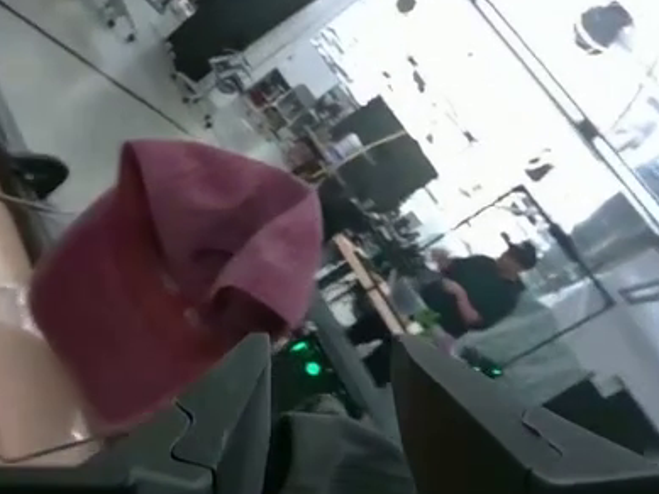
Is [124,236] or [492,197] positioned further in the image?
[492,197]

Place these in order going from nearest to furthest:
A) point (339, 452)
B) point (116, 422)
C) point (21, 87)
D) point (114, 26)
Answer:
point (339, 452) → point (116, 422) → point (21, 87) → point (114, 26)

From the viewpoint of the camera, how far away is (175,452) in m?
0.058

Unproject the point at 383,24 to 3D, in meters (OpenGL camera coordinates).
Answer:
(0.386, 1.640, -4.124)

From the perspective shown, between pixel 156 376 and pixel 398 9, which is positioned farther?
pixel 398 9

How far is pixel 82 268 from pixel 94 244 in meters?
0.021

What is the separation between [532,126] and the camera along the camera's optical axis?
3760 millimetres

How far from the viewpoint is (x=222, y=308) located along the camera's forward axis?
378 millimetres

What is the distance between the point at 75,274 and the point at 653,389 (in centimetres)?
396.6

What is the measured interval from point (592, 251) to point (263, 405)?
3.965 metres

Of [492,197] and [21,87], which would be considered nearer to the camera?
[21,87]

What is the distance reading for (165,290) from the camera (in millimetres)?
412

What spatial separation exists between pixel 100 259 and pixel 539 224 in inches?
144.70

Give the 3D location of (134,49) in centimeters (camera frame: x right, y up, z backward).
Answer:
(-171.2, 172.7, -469.1)

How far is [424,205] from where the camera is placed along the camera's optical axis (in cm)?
380.0

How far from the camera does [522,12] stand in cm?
386.7

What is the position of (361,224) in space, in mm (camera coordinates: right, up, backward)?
(187, 139, -3440)

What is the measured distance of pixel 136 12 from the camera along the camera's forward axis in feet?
14.963

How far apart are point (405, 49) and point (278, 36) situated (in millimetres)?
1038

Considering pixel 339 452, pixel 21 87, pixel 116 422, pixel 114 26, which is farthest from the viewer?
pixel 114 26

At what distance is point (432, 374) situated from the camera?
85 millimetres

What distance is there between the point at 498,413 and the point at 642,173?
4019mm

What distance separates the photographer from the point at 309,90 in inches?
169.10
